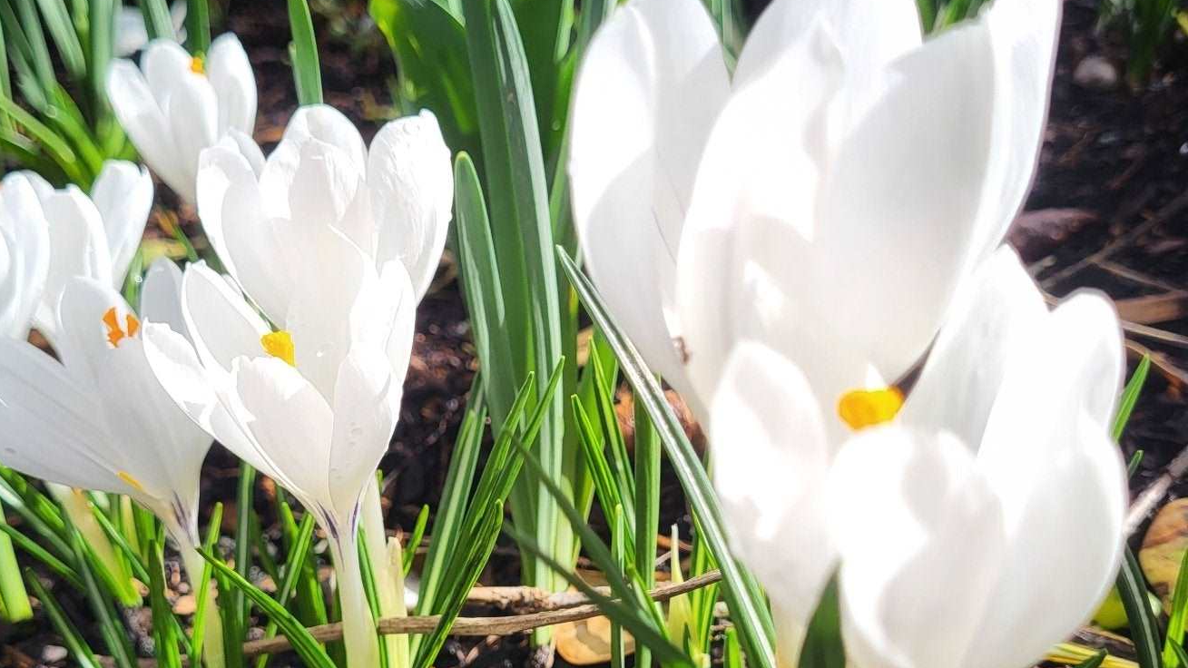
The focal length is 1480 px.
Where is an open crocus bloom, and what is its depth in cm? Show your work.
Pixel: (804, 168)
Edges: (584, 253), (1049, 72)
Size in pixels = √((1049 − 584)² + (253 − 72)²) = 499 px
Physical size ≈ 6.2 cm
Depth = focal length × physical size / size in pixels = 1480 × 6.2 / 499 = 18.4 cm
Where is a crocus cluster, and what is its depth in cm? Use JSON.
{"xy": [859, 322], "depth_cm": 18.5}
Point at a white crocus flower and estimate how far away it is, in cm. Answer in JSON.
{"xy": [317, 331], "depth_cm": 26.0}
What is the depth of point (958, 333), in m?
0.186
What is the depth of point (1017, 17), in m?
0.177
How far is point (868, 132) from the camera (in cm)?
17.7
